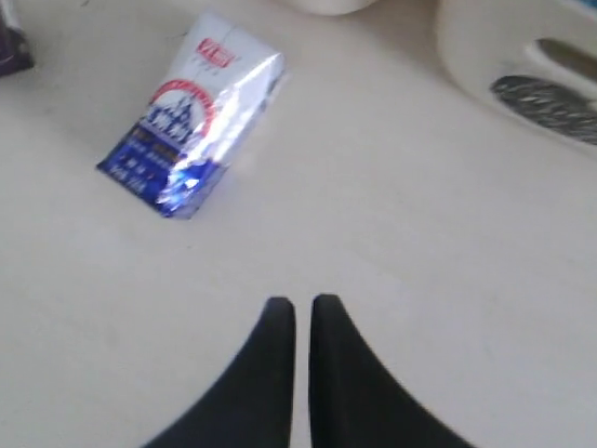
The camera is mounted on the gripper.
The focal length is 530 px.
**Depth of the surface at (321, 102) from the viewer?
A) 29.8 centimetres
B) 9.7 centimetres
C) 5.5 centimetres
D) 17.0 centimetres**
A) 29.8 centimetres

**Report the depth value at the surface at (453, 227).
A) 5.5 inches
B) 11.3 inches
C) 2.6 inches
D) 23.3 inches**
B) 11.3 inches

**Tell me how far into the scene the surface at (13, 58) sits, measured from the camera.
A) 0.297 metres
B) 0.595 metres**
A) 0.297 metres

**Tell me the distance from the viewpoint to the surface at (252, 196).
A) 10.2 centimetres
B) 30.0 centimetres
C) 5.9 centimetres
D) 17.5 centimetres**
B) 30.0 centimetres

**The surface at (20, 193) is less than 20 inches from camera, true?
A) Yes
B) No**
A) Yes

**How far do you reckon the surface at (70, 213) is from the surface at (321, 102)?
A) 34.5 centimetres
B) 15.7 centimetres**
B) 15.7 centimetres

